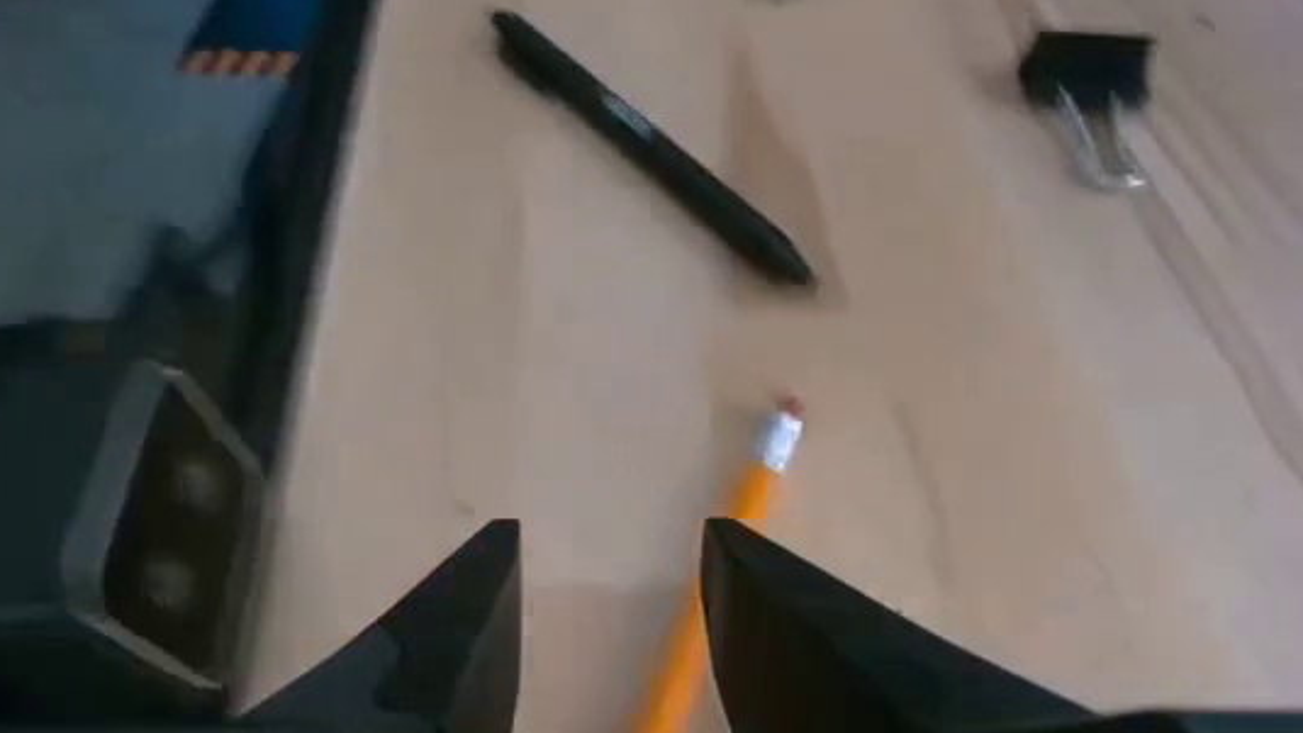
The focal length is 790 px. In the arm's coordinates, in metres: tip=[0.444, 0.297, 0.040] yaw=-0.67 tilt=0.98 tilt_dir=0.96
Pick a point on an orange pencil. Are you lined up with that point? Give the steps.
Orange pencil: at (666, 717)
Going straight down, the gripper lands at: (624, 648)
Gap right in the picture: about 0.006 m
Gap up in the picture: about -0.013 m
Picture right, in the arm's axes = (cos(yaw), sin(yaw)) = (cos(-0.67), sin(-0.67)) = (0.784, -0.621)
Picture up, in the arm's axes = (-sin(yaw), cos(yaw)) = (0.621, 0.784)
Move = gap right * picture right + gap up * picture up = 0.006 * (0.784, -0.621) + (-0.013) * (0.621, 0.784) = (-0.003, -0.014) m
Target = tip + move = (0.444, 0.297) + (-0.003, -0.014) = (0.441, 0.283) m
Length of the move = sqrt((-0.003)^2 + (-0.014)^2) = 0.014 m
Lined up (within 0.02 m)? 0.014 < 0.02, so yes
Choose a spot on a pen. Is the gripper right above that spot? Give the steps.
Pen: at (537, 59)
Going straight down, the gripper lands at: (624, 648)
Gap right in the picture: about -0.018 m
Gap up in the picture: about 0.176 m
Picture right, in the arm's axes = (cos(yaw), sin(yaw)) = (cos(-0.67), sin(-0.67)) = (0.784, -0.621)
Picture up, in the arm's axes = (-sin(yaw), cos(yaw)) = (0.621, 0.784)
Move = gap right * picture right + gap up * picture up = -0.018 * (0.784, -0.621) + 0.176 * (0.621, 0.784) = (0.095, 0.149) m
Target = tip + move = (0.444, 0.297) + (0.095, 0.149) = (0.539, 0.446) m
Length of the move = sqrt(0.095^2 + 0.149^2) = 0.177 m
Lined up (within 0.02 m)? 0.177 >= 0.02, so no
